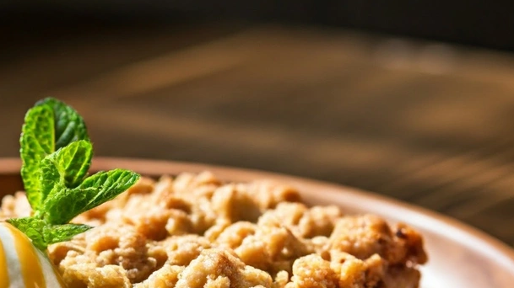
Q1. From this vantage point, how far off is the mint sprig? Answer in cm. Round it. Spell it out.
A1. forty-four centimetres

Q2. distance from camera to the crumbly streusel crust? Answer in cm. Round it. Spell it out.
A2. forty-one centimetres

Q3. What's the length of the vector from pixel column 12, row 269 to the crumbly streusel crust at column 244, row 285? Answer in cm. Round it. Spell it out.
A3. five centimetres

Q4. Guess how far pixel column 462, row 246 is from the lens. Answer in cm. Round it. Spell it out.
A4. forty-nine centimetres

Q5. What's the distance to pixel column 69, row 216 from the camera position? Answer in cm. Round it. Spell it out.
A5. forty-three centimetres

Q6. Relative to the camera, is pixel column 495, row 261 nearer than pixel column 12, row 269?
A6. no

